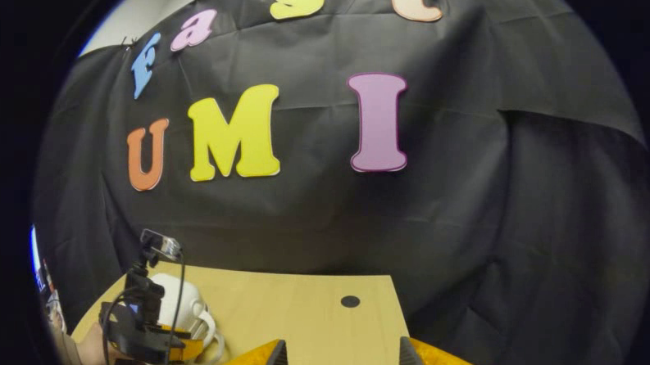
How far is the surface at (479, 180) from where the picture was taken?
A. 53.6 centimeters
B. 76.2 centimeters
B.
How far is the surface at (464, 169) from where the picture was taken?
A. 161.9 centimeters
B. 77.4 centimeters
B.
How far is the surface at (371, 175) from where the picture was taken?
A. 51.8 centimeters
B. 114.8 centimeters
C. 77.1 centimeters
C.
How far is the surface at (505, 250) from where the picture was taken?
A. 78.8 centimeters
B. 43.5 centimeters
A.
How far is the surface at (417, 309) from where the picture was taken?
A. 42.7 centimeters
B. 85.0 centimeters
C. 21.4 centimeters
B.
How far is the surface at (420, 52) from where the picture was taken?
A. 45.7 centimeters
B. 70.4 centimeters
B.
